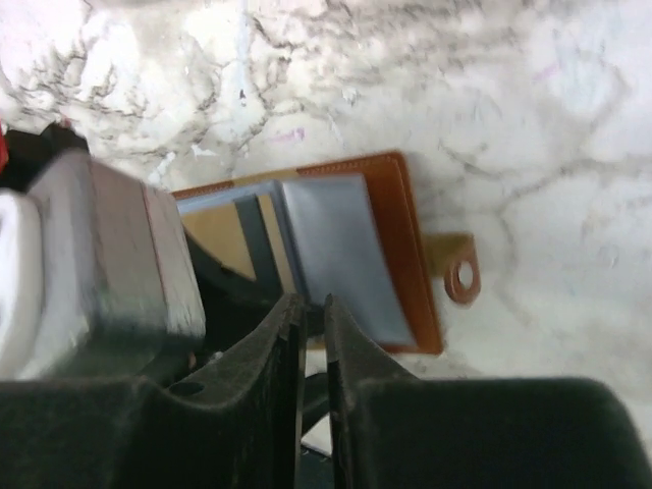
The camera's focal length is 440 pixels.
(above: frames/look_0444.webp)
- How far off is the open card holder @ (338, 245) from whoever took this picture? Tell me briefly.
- Depth: 21.9 centimeters.
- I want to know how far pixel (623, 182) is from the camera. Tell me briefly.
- Maybe 16.6 centimeters.
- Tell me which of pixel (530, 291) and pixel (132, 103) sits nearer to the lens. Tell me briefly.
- It's pixel (530, 291).
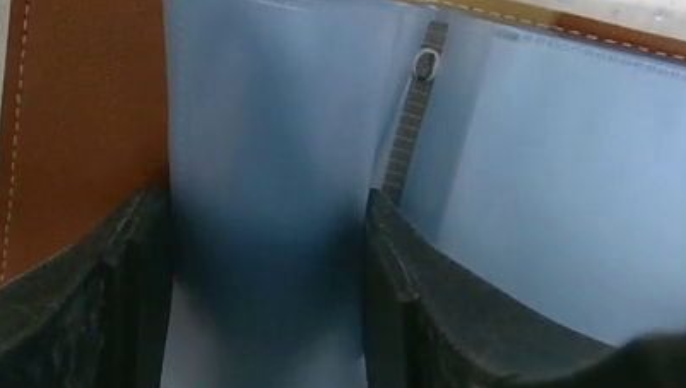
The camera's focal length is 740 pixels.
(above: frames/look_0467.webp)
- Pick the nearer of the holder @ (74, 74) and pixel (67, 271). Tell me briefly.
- The nearer one is pixel (67, 271).
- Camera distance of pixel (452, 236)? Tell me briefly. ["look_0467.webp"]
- Depth: 15.0 centimeters.
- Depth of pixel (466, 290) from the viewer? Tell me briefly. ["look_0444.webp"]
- The depth is 20.3 centimeters.
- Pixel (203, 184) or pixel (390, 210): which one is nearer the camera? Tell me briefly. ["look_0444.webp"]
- Pixel (390, 210) is the nearer one.
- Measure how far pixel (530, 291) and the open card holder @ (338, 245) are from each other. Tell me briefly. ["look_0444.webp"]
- It comes to 9.0 centimeters.
